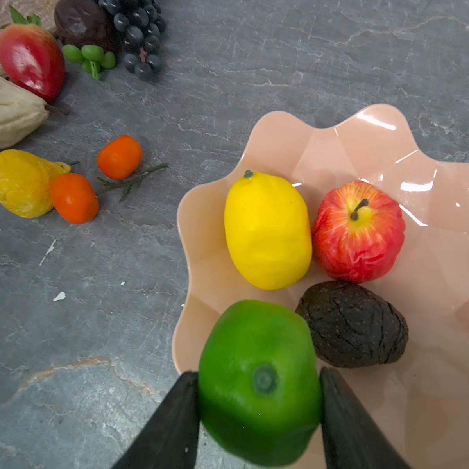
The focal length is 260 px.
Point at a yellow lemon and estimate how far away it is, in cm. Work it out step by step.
Position in the image: (266, 231)
Edges: (224, 234), (309, 224)
Span in pixels = √((309 - 224)² + (234 - 224)²) = 86 px
Actual span ≈ 5.8 cm
Distance from the camera = focal length · actual span / span in pixels = 260 · 5.8 / 86 = 17.5 cm
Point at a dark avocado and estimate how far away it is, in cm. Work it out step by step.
Position in the image: (351, 323)
Edges: (301, 298), (399, 357)
Span in pixels = √((399 - 301)² + (357 - 298)²) = 114 px
Actual span ≈ 7.5 cm
Distance from the camera = focal length · actual span / span in pixels = 260 · 7.5 / 114 = 17.1 cm
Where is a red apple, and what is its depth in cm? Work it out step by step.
Position in the image: (358, 231)
Edges: (345, 279), (373, 186)
Span in pixels = √((373 - 345)² + (279 - 186)²) = 97 px
Actual span ≈ 6.5 cm
Distance from the camera = focal length · actual span / span in pixels = 260 · 6.5 / 97 = 17.4 cm
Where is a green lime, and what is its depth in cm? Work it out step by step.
Position in the image: (247, 337)
Edges: (198, 383), (319, 383)
Span in pixels = 319 - 198 = 121 px
Actual span ≈ 3.9 cm
Distance from the camera = focal length · actual span / span in pixels = 260 · 3.9 / 121 = 8.4 cm
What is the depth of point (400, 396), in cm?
18.1
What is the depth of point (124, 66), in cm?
29.7
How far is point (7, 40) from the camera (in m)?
0.275
